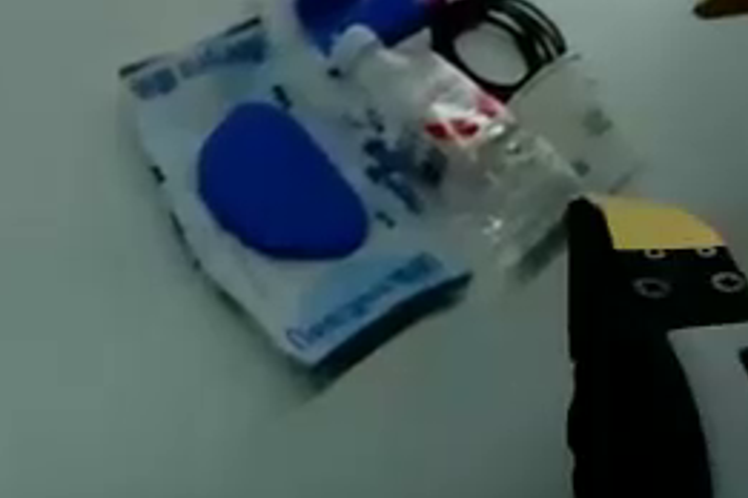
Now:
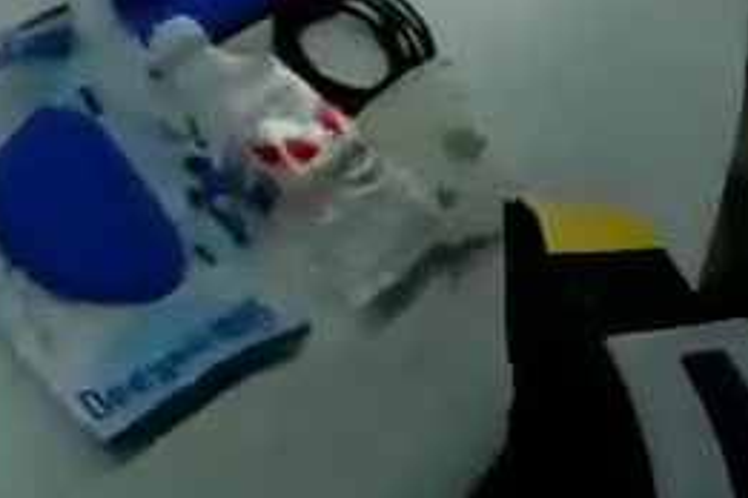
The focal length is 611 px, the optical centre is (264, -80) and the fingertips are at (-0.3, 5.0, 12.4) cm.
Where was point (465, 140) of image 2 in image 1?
[595, 120]
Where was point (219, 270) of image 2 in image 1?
[396, 231]
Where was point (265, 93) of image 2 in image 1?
[433, 84]
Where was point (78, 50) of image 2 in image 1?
[269, 55]
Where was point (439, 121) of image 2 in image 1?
[573, 105]
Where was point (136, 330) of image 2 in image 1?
[330, 279]
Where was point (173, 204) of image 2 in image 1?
[355, 179]
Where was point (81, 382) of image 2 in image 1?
[288, 321]
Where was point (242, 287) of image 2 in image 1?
[415, 244]
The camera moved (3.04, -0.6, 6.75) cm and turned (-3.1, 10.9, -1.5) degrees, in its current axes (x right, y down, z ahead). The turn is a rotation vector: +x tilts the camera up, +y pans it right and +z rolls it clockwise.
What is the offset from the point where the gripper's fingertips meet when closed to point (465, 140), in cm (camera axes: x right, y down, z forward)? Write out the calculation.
Match in image 1: (595, 120)
Lens distortion: too large to triangulate
Depth: about 27.8 cm
Right of the camera: about 10.0 cm
Down from the camera: about 11.0 cm
Offset = (right, down, depth) - fingertips = (10.0, 11.0, 27.8) - (-0.3, 5.0, 12.4) = (10.3, 6.0, 15.4) cm
Between the fingers? no
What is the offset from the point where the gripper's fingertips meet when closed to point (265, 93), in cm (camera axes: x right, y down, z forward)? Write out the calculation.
Match in image 1: (433, 84)
Lens distortion: too large to triangulate
Depth: about 30.0 cm
Right of the camera: about 0.0 cm
Down from the camera: about 8.7 cm
Offset = (right, down, depth) - fingertips = (0.0, 8.7, 30.0) - (-0.3, 5.0, 12.4) = (0.3, 3.7, 17.6) cm
Between the fingers? no
